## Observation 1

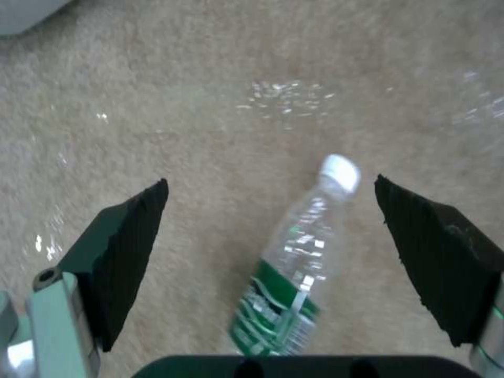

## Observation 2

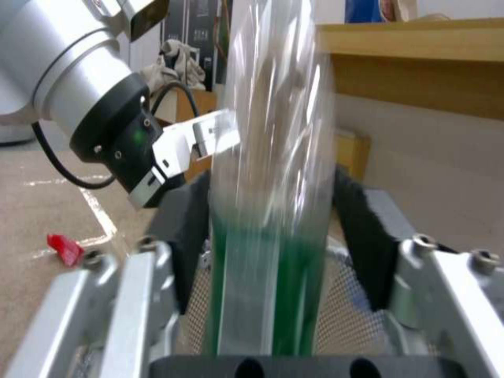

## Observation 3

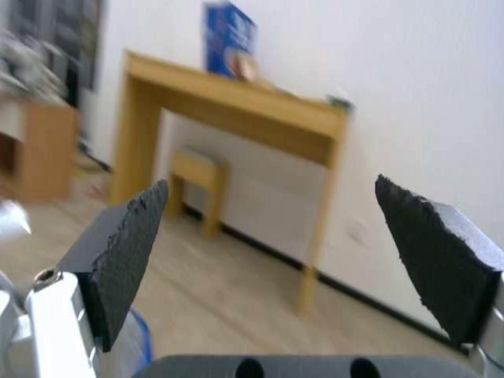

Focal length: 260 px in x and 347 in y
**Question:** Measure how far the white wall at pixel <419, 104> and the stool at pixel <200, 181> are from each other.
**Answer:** Around 54.1 inches, point to point.

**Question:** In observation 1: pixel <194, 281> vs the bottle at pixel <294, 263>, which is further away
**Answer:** Pixel <194, 281> is farther.

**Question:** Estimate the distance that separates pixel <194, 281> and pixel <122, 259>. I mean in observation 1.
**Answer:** 7.4 inches or so.

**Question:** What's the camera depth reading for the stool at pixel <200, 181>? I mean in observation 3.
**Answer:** Somewhere near 68.1 inches.

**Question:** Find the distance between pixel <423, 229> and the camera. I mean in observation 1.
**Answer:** 3.7 inches or so.

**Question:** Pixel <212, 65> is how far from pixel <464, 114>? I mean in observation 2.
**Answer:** The distance is about 109.0 inches.

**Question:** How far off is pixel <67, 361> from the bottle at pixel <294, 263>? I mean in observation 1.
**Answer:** They're about 7.1 inches apart.

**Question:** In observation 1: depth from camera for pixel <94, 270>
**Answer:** 2.8 inches, roughly.

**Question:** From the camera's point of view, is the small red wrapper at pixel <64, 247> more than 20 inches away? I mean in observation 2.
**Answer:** Yes.

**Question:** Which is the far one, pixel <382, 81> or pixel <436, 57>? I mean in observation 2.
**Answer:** I think pixel <382, 81>.

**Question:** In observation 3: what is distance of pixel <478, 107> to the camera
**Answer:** About 53.4 inches.

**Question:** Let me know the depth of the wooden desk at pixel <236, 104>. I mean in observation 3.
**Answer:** Estimated at 53.9 inches.

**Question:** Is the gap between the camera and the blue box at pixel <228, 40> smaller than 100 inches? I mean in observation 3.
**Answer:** Yes.

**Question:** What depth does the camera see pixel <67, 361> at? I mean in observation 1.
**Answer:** Pixel <67, 361> sits about 2.2 inches away.

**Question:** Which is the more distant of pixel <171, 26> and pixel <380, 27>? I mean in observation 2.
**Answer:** I think pixel <171, 26>.

